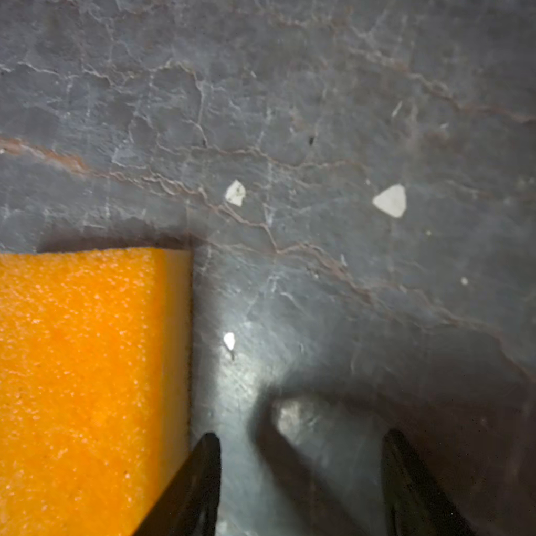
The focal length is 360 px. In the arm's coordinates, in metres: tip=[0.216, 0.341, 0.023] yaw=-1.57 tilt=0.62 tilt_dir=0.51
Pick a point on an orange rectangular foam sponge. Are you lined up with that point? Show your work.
Orange rectangular foam sponge: pixel (79, 335)
Spot straight below the gripper: (302, 438)
Offset right in the image ≈ -0.061 m
Offset up in the image ≈ 0.029 m
Image right, in the arm's axes = (cos(yaw), sin(yaw)) = (cos(-1.57), sin(-1.57)) = (0.001, -1.000)
Image up, in the arm's axes = (-sin(yaw), cos(yaw)) = (1.000, 0.001)
Move = offset right × image right + offset up × image up = -0.061 × (0.001, -1.000) + 0.029 × (1.000, 0.001) = (0.029, 0.061) m
New position = tip + move = (0.216, 0.341) + (0.029, 0.061) = (0.245, 0.402) m
Distance to move = √(0.029² + 0.061²) = 0.068 m
Lined up (within 0.02 m)? 0.068 ≥ 0.02, so no
